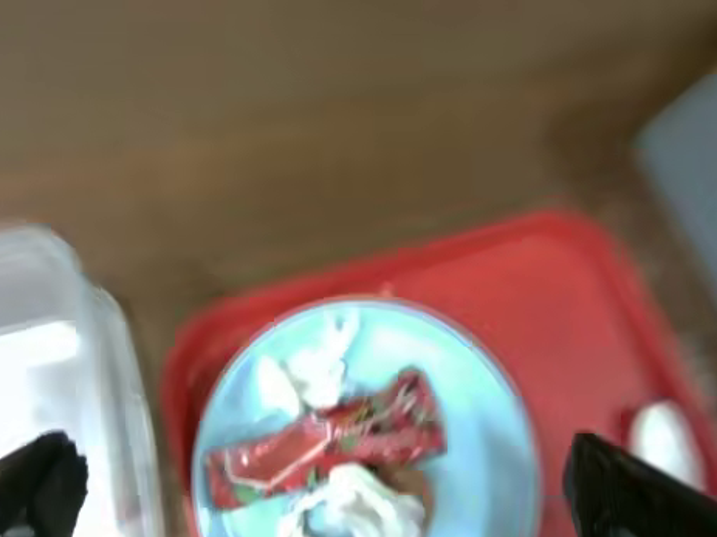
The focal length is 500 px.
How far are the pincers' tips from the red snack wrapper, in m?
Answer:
0.189 meters
